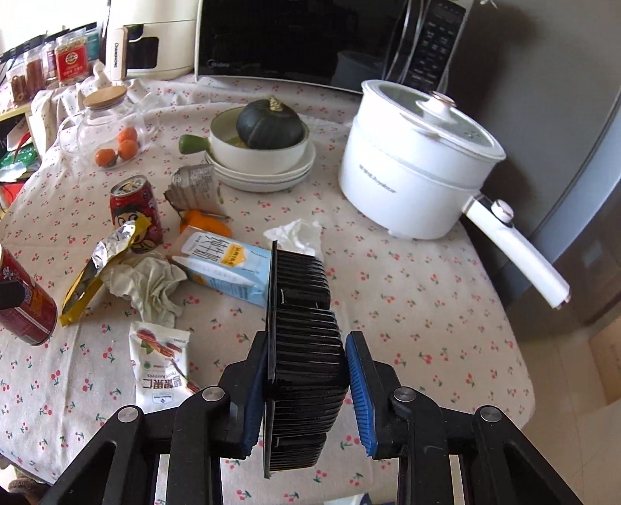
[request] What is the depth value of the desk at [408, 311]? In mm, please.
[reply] 330 mm
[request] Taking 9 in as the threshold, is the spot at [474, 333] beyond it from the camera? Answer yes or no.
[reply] yes
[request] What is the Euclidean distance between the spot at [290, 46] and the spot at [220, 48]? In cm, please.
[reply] 12.0 cm
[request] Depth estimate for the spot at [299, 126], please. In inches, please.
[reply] 15.5 in
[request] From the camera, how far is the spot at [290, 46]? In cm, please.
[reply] 38.4 cm
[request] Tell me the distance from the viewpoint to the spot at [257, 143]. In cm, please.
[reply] 37.4 cm
